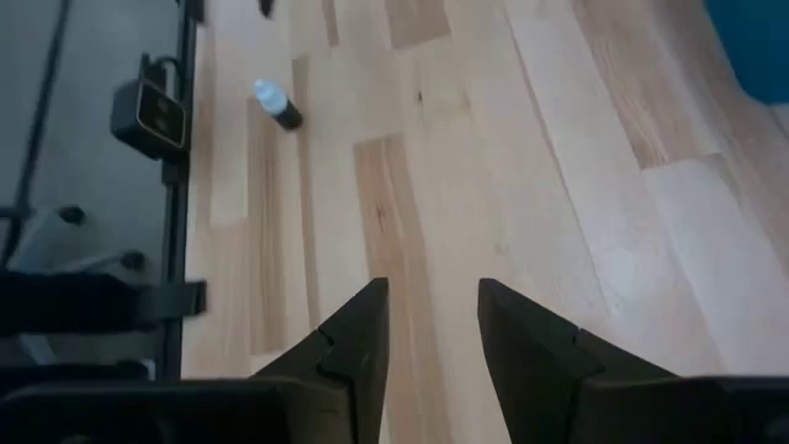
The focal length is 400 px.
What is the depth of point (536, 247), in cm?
24.2
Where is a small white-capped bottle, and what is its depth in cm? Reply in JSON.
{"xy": [273, 98], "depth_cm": 28.5}
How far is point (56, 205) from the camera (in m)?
1.574
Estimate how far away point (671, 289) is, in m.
0.217
